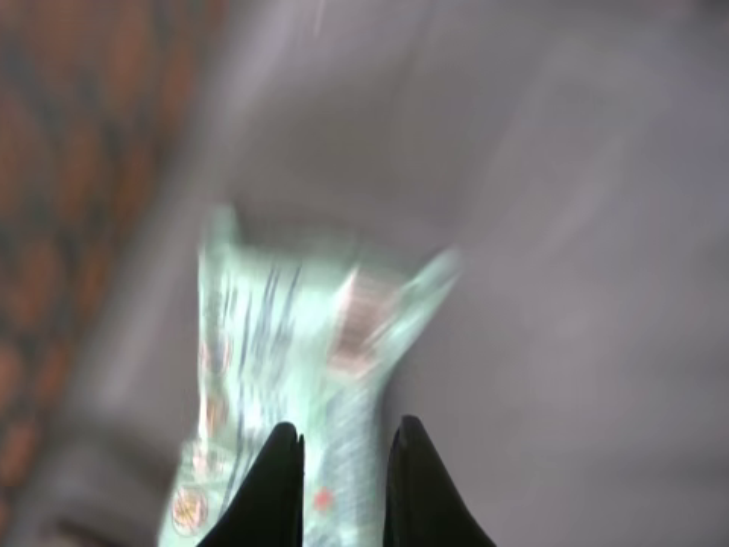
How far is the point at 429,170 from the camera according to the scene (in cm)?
16.8

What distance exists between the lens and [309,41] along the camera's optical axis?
0.561ft

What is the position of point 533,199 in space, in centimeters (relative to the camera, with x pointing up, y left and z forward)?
(2.4, -5.5, 16.5)

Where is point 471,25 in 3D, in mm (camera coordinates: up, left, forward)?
(82, -35, 165)

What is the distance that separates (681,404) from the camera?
0.536ft

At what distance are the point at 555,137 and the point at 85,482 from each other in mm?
219

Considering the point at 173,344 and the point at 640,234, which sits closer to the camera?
the point at 640,234

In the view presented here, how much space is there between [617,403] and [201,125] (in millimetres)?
172

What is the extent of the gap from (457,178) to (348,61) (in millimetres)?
55

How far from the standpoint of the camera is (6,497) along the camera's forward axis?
0.179 m

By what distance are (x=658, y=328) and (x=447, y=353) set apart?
66 mm

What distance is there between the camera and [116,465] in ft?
0.619

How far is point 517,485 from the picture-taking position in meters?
0.172

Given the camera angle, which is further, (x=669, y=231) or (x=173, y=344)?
(x=173, y=344)

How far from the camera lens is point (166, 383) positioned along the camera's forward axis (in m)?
0.185

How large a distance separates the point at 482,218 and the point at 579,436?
0.262 ft

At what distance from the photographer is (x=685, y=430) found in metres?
0.164

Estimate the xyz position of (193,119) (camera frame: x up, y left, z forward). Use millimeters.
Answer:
(56, 62, 175)

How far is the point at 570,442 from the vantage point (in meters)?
0.169

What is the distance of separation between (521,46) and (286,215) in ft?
0.314
